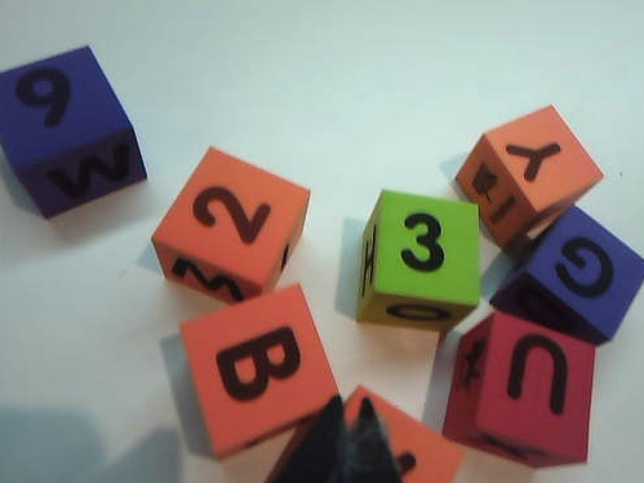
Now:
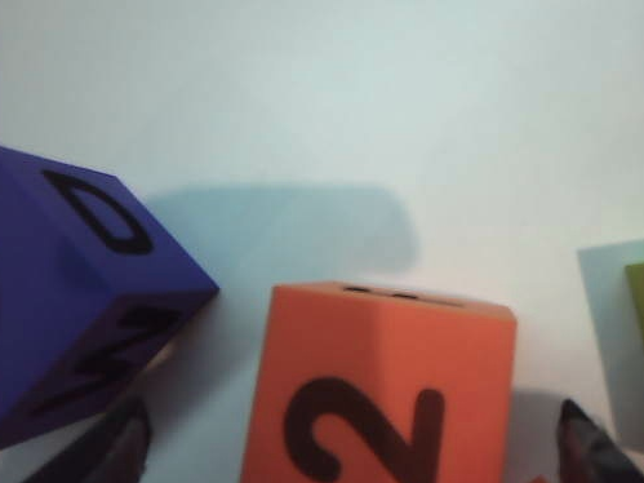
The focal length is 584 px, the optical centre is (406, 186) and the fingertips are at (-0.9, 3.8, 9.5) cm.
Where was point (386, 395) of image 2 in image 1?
[245, 199]
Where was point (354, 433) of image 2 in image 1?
[226, 210]
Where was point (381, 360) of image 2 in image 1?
[247, 187]
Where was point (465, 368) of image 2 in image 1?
[283, 201]
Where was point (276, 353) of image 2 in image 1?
[199, 174]
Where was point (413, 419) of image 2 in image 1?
[254, 212]
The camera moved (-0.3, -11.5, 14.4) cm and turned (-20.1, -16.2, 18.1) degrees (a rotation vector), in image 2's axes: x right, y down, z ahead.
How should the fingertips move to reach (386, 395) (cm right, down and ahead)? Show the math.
In image 1: (245, 199)
Lens distortion: small
With the camera's turn undone = (245, 199) rotated by (20.1, 16.2, -18.1) degrees = (389, 17)
Shift in y = 17 − 395 = -378 px
Pixels from centre = 17 − 186 = -169 px
Depth = (focal length × move down − pixels from centre × move ahead) ÷ shift = (584 × (-11.5) − (-169) × 14.4) ÷ (-378) = (-6716 − (-2433.6)) ÷ (-378) = -4282.4 ÷ (-378) = 11.3 cm
Right of the camera = (x − centre x) × depth ÷ focal length = (386 − 406) × 11.3 ÷ 584 = -0.4 cm
Down from the camera = (y − centre y) × depth ÷ focal length = (395 − 186) × 11.3 ÷ 584 = 4.0 cm
From the fingertips = (right, down, depth) − fingertips = (-0.4, 4.0, 11.3) − (-0.9, 3.8, 9.5) = (0.5, 0.2, 1.8) cm
Between the fingers? maybe
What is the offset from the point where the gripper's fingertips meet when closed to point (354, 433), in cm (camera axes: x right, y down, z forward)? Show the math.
In image 1: (226, 210)
Lens distortion: small
With the camera's turn undone = (226, 210) rotated by (20.1, 16.2, -18.1) degrees = (376, 34)
Shift in y = 34 − 433 = -399 px
Pixels from centre = 34 − 186 = -152 px
Depth = (focal length × move down − pixels from centre × move ahead) ÷ shift = (584 × (-11.5) − (-152) × 14.4) ÷ (-399) = (-6716 − (-2188.8)) ÷ (-399) = -4527.2 ÷ (-399) = 11.3 cm
Right of the camera = (x − centre x) × depth ÷ focal length = (354 − 406) × 11.3 ÷ 584 = -1.0 cm
Down from the camera = (y − centre y) × depth ÷ focal length = (433 − 186) × 11.3 ÷ 584 = 4.8 cm
From the fingertips = (right, down, depth) − fingertips = (-1.0, 4.8, 11.3) − (-0.9, 3.8, 9.5) = (-0.1, 1.0, 1.8) cm
Between the fingers? no
